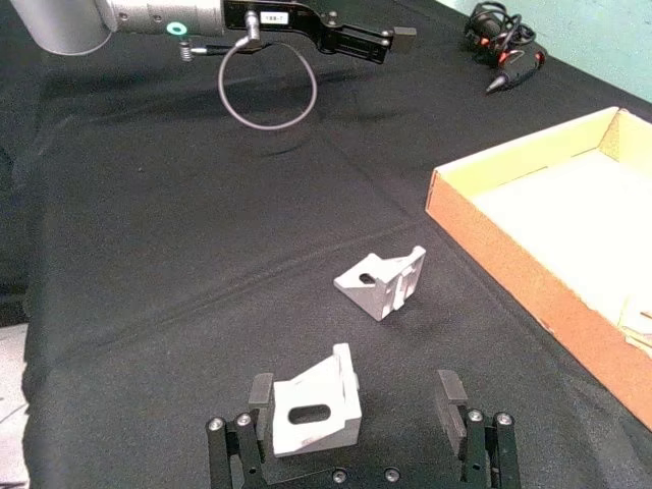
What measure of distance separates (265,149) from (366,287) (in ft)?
0.632

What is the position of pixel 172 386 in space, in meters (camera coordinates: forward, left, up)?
(0.215, 0.082, -0.076)

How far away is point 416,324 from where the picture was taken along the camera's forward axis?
0.243m

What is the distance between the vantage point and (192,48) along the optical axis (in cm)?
34.3

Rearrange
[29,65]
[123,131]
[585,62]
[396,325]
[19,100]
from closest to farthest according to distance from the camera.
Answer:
[396,325] < [123,131] < [19,100] < [29,65] < [585,62]

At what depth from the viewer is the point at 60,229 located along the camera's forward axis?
11.68 inches

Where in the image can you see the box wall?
(508, 255)

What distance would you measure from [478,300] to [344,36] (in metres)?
0.216

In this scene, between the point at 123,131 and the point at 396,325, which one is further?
the point at 123,131

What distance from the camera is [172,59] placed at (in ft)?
1.621

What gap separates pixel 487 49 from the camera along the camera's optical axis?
48.1cm

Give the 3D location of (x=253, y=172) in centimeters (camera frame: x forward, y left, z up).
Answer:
(34.4, 6.2, 6.2)

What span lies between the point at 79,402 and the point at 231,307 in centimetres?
9.3

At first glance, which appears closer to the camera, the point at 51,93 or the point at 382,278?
the point at 382,278

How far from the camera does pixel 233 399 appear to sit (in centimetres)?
21.0

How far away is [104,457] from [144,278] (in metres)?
0.110

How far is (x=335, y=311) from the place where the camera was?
249mm

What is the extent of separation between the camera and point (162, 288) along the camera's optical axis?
26.0cm
